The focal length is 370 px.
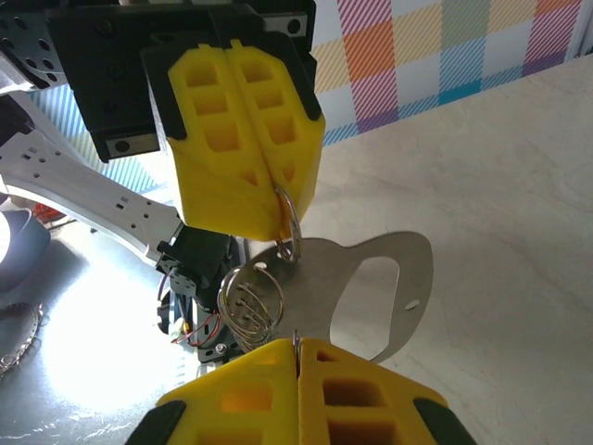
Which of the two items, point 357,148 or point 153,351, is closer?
point 153,351

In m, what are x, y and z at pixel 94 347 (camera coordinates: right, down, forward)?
(-0.297, 0.186, 0.544)

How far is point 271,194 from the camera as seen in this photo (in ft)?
0.34

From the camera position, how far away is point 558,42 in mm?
703

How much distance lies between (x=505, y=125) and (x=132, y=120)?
2.096ft

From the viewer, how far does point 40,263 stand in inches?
27.66

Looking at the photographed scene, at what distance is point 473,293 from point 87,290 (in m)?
0.60

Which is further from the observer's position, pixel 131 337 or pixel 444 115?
pixel 444 115

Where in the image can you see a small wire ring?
(294,222)

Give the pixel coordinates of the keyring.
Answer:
(290, 250)

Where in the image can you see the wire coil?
(250, 301)

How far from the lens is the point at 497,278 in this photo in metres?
0.45

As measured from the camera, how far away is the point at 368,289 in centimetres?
48.4

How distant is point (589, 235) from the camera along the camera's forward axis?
44.9cm

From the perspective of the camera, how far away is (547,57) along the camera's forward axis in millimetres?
725

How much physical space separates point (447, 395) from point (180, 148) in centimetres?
39.6

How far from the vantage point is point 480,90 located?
75.0 cm

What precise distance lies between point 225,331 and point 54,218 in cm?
54.6

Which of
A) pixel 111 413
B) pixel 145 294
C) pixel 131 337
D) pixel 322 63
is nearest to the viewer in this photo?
pixel 111 413

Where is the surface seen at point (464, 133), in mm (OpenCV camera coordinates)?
(296, -154, 622)
